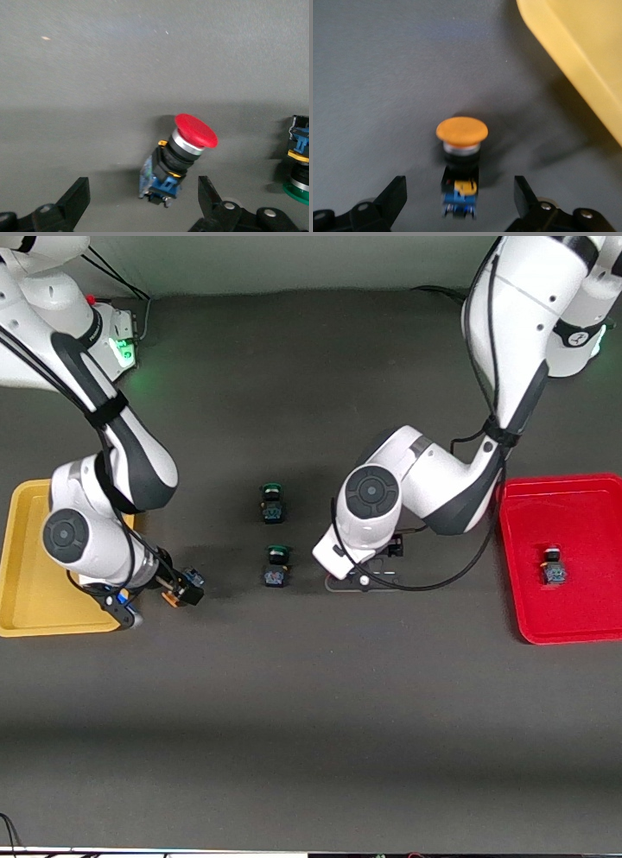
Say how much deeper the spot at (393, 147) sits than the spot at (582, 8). roughly 1.7 inches
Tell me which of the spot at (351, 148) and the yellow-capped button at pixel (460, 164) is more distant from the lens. the spot at (351, 148)
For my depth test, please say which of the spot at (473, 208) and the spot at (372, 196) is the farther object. the spot at (372, 196)
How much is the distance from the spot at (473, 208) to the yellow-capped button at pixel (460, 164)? roughly 1.6 inches
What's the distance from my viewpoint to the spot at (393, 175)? roughly 7.1 inches
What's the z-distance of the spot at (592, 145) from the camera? roughly 6.4 inches
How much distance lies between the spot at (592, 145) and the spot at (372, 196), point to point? roughly 8.5 inches
